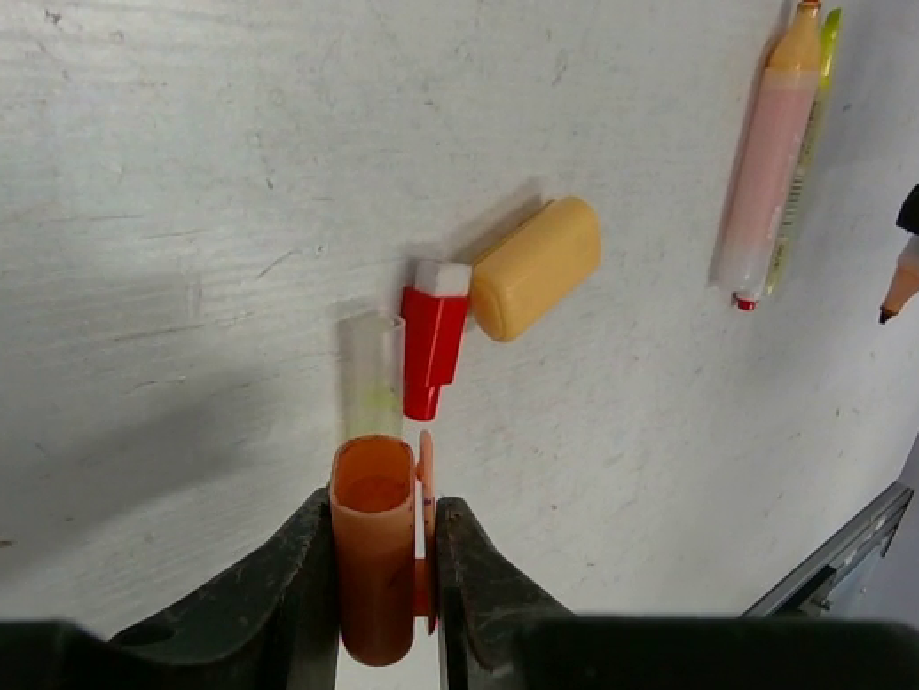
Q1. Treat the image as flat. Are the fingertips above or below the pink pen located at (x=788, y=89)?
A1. The fingertips appear below the pink pen located at (x=788, y=89) in the image.

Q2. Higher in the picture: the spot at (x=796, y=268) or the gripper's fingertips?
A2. In the picture, the spot at (x=796, y=268) appears higher than the gripper's fingertips.

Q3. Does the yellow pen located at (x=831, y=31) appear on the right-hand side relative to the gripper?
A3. Yes.

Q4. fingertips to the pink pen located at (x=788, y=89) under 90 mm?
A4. No.

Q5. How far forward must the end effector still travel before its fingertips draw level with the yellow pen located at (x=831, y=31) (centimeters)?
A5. It's 19.1 cm.

